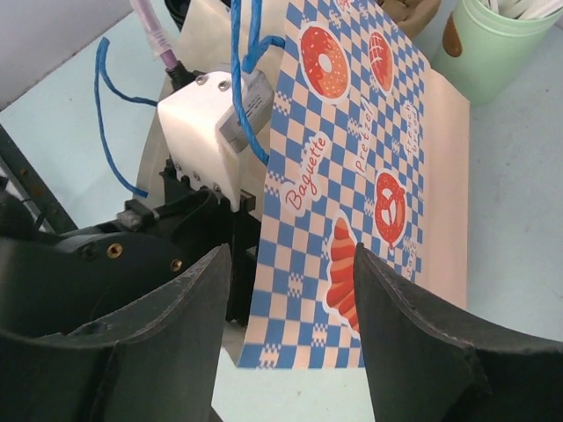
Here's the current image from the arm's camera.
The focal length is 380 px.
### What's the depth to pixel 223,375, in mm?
~457 mm.

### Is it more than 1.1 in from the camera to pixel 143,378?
Yes.

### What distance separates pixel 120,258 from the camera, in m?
~0.174 m.

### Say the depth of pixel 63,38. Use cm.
~63.6 cm.

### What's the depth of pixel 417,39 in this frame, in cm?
~55.5 cm.

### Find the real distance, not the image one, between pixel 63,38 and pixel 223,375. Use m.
~0.594 m.

